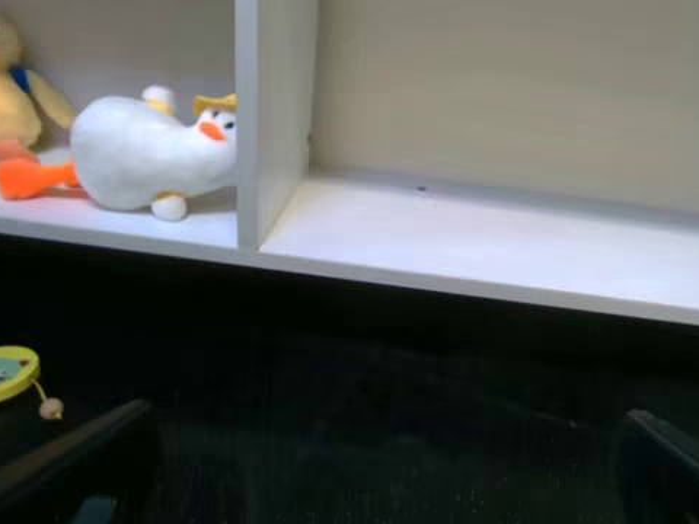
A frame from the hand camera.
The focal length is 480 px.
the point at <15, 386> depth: 11.9 inches.
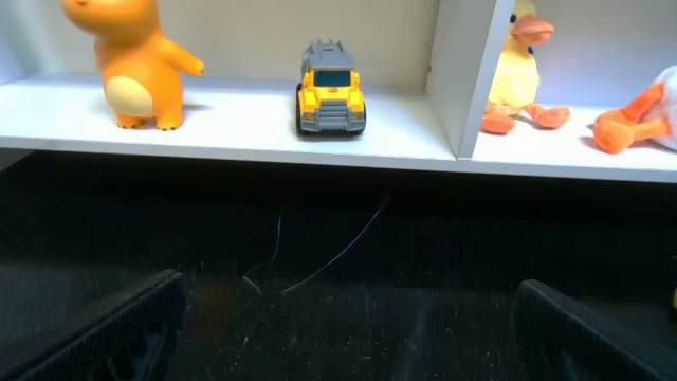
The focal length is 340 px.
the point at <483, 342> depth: 9.7 inches.
